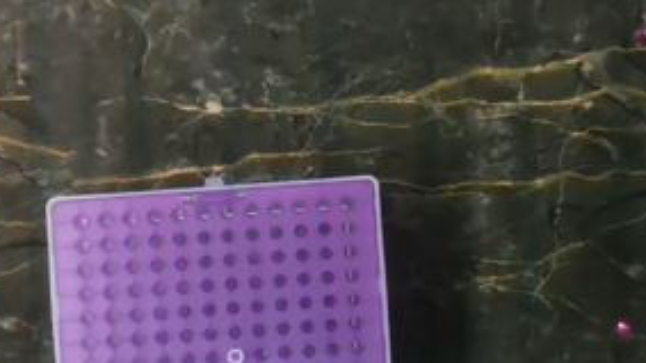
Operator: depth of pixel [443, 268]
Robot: The camera is 16.3 inches from pixel [443, 268].
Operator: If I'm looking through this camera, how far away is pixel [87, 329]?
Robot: Its depth is about 14.6 inches.
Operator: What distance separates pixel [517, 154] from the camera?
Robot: Its depth is about 16.3 inches.
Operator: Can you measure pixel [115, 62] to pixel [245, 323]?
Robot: Best guess: 4.8 inches.
